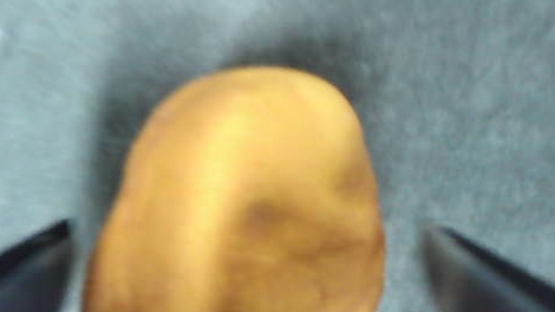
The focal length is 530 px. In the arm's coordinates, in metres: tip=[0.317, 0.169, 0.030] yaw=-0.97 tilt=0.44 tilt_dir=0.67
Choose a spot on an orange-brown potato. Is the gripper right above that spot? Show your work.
Orange-brown potato: pixel (239, 258)
Going straight down, the gripper lands at: (249, 232)
Offset right in the picture ≈ -0.001 m
Offset up in the picture ≈ 0.001 m
Picture right, in the arm's axes = (cos(yaw), sin(yaw)) = (cos(-0.97), sin(-0.97)) = (0.565, -0.825)
Picture up, in the arm's axes = (-sin(yaw), cos(yaw)) = (0.825, 0.565)
Move = offset right × picture right + offset up × picture up = -0.001 × (0.565, -0.825) + 0.001 × (0.825, 0.565) = (0.000, 0.001) m
Target = tip + move = (0.317, 0.169) + (0.000, 0.001) = (0.317, 0.170) m
Length of the move = √(0.000² + 0.001²) = 0.001 m
Lined up (within 0.02 m)? 0.001 < 0.02, so yes
